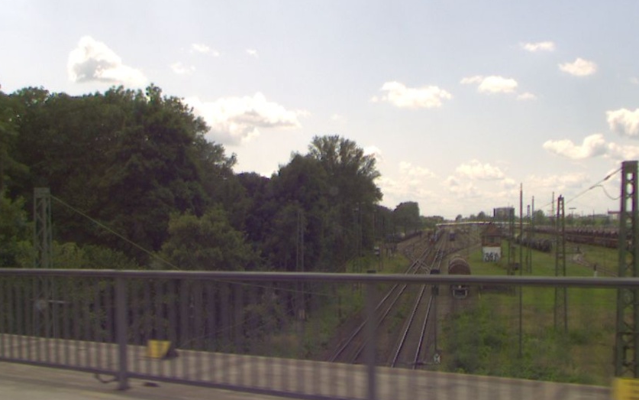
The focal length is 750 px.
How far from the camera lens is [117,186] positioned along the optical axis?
63.2 m

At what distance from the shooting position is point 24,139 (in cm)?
6766

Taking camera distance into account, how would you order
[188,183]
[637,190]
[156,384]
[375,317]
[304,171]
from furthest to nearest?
[304,171] → [188,183] → [637,190] → [156,384] → [375,317]

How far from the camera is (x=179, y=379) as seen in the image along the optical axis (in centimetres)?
589

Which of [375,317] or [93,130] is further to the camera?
[93,130]

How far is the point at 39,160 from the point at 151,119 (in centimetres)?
1329

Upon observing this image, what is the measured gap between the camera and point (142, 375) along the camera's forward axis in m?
6.11

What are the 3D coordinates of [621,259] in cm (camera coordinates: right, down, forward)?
(812, 158, 2080)

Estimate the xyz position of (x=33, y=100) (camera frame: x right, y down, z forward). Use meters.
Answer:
(-26.09, -8.70, 67.49)

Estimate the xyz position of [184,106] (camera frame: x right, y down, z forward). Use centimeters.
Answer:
(-1450, -944, 7963)

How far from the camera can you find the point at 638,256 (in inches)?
806

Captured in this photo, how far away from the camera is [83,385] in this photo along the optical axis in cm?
643

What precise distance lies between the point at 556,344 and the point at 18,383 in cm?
5201

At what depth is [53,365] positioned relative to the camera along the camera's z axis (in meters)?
6.69

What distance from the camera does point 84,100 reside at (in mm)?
68406

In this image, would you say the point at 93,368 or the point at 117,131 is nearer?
the point at 93,368

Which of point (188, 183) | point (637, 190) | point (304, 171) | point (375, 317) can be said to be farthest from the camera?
point (304, 171)

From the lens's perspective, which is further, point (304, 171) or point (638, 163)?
point (304, 171)

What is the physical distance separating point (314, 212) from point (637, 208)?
191 ft

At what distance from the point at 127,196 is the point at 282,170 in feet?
67.7

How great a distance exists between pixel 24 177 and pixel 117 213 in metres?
10.7

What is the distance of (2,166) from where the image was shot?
57.4 m

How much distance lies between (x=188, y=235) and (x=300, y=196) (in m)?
31.8
